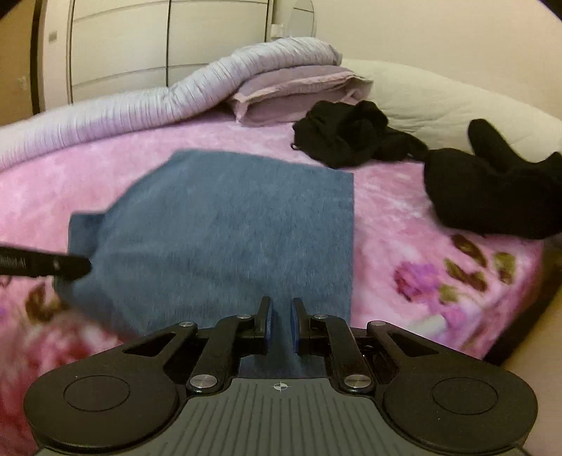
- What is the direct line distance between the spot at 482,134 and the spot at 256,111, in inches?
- Approximately 26.1 in.
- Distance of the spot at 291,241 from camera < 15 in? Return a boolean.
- true
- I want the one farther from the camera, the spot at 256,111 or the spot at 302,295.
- My answer is the spot at 256,111.
